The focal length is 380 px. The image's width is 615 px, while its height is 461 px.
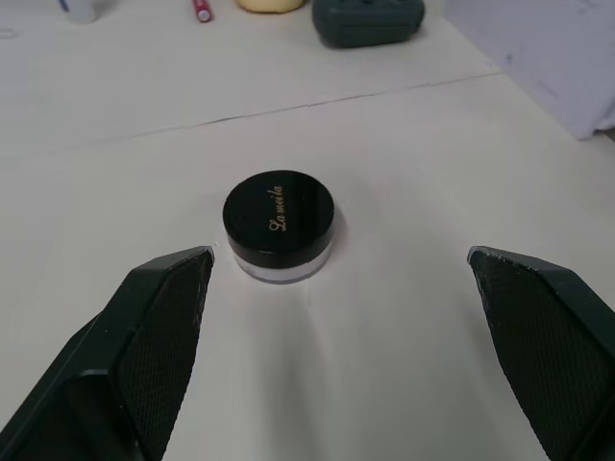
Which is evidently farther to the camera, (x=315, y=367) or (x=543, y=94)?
(x=543, y=94)

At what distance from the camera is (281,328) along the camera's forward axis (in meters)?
0.171

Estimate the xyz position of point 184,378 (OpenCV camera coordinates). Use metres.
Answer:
(-0.026, 0.032, 0.078)

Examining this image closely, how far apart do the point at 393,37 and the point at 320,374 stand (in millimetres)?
297

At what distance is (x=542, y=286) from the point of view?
71mm

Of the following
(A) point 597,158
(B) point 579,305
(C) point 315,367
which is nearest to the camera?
(B) point 579,305

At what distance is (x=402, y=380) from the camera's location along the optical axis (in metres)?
0.151

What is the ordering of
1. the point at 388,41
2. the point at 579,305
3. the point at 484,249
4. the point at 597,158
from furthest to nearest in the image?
the point at 388,41
the point at 597,158
the point at 484,249
the point at 579,305

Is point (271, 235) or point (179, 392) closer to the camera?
point (179, 392)

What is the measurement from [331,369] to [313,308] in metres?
0.030

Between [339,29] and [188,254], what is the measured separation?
29.2 centimetres

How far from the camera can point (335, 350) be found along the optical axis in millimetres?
163

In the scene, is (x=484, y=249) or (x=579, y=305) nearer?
(x=579, y=305)

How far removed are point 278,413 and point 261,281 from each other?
63mm

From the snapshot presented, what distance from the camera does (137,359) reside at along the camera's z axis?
0.198 ft

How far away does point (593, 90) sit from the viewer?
0.232 m

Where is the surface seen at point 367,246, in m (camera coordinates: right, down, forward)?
(0.031, 0.010, 0.200)

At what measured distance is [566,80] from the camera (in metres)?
0.248

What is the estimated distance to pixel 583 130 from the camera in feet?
0.803

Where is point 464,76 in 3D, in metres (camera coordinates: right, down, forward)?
(0.129, -0.125, 0.310)

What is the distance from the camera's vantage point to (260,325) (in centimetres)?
17.2

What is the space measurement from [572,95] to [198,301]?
0.276 meters
